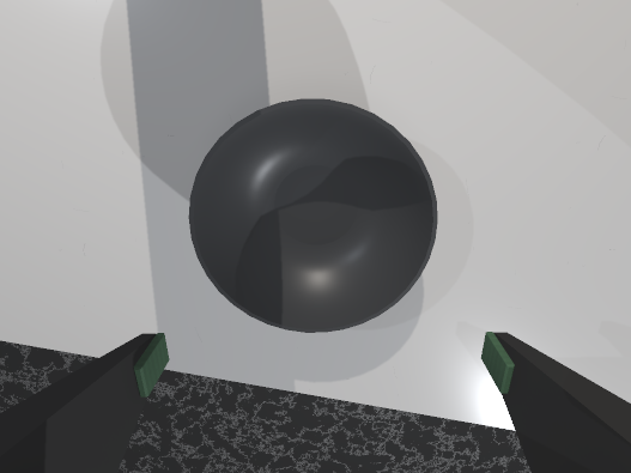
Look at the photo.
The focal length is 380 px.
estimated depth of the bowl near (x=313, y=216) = 29.8 centimeters
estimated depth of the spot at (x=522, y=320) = 33.6 centimeters
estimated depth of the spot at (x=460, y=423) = 153.3 centimeters
